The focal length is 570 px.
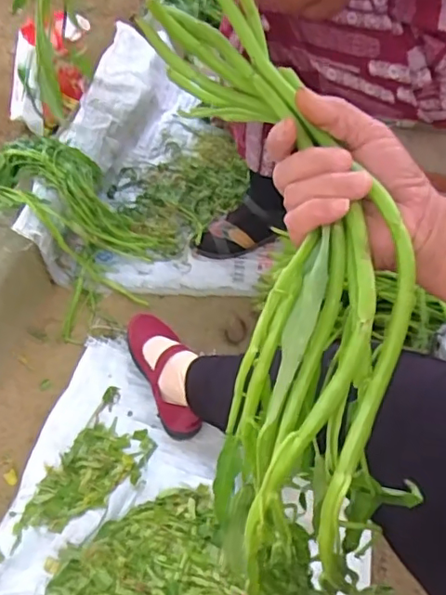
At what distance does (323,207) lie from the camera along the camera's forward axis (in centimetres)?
32.9

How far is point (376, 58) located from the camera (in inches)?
33.09

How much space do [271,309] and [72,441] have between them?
611 mm

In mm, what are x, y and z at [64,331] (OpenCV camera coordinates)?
(-277, 60, 991)

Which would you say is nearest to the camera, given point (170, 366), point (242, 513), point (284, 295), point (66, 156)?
point (284, 295)

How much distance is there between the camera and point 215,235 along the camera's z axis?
1104 mm

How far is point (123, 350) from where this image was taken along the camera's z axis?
3.144ft

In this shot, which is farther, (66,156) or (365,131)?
(66,156)

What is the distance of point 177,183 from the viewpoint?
1.247 meters

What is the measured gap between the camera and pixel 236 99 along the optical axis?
38.1 cm

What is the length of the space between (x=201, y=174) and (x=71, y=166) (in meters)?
0.306

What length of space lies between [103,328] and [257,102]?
2.291ft

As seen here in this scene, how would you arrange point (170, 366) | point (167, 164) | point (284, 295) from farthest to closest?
point (167, 164) > point (170, 366) > point (284, 295)

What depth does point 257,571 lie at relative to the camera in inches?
15.42

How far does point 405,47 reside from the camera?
2.658 ft

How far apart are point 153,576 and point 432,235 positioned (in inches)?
22.59

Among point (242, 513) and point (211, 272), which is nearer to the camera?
point (242, 513)

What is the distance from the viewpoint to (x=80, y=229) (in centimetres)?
105.1

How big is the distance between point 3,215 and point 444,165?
0.989 metres

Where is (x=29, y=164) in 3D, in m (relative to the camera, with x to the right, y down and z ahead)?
(-0.363, -0.249, 1.066)

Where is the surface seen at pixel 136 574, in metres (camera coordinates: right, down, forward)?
(-0.109, 0.348, 0.711)

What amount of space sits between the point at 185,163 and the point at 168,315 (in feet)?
1.468

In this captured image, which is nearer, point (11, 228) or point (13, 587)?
point (13, 587)
